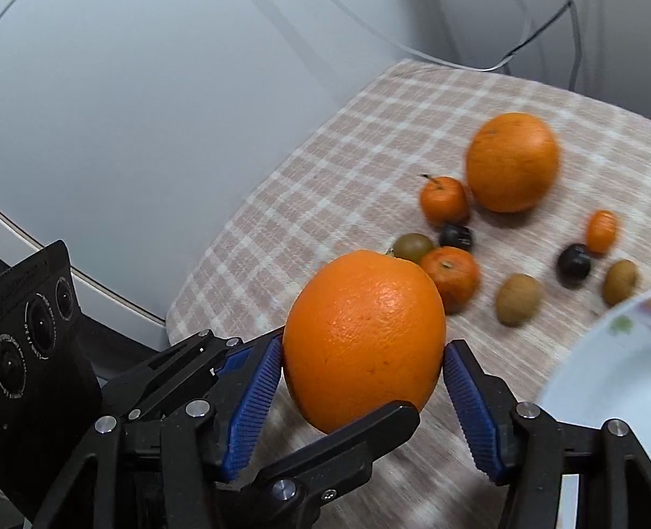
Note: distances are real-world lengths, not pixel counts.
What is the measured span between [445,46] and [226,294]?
51.4cm

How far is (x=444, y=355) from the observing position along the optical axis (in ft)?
0.374

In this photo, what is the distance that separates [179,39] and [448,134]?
29.1cm

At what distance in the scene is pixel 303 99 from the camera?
0.370 m

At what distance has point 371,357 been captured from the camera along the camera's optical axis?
0.332 feet

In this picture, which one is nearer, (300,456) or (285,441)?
(300,456)

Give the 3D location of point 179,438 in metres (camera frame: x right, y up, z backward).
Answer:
(-0.036, -0.042, -0.067)

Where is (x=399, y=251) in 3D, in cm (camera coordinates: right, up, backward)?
(4.9, 0.9, -21.3)

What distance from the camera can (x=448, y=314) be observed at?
0.640ft

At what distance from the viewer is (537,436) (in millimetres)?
58

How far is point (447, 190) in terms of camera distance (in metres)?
0.214

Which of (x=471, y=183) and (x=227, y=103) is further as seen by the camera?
(x=227, y=103)

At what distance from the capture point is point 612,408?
0.354ft

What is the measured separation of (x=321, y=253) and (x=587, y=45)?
43.6 cm

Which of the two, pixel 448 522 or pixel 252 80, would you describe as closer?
pixel 448 522

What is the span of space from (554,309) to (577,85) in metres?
0.395

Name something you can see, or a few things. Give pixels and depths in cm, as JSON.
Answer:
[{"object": "orange", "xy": [363, 340], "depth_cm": 10.3}]

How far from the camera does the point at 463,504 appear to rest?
0.432ft
